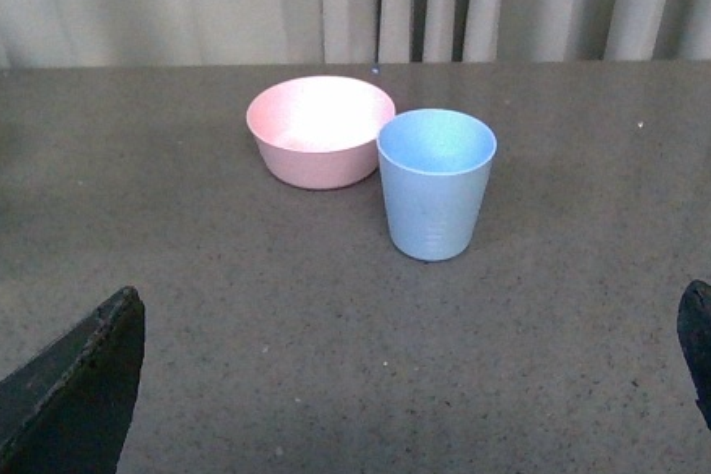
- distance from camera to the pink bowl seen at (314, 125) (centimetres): 58.0
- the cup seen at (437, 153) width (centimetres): 6.5
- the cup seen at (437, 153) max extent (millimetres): 104
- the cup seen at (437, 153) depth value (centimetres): 45.9
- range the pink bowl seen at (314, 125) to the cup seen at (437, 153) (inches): 6.1
